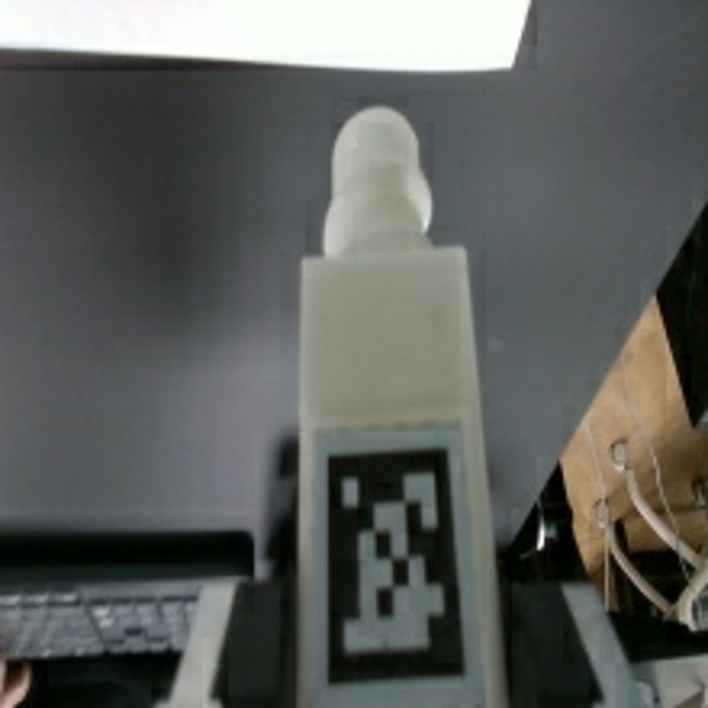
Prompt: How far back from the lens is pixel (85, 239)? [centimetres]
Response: 25.8 cm

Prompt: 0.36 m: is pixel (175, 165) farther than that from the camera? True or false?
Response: False

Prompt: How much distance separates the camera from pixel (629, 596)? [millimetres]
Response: 2254 mm

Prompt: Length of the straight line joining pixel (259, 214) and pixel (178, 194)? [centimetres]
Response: 3.8 cm

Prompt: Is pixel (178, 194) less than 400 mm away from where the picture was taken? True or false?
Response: True

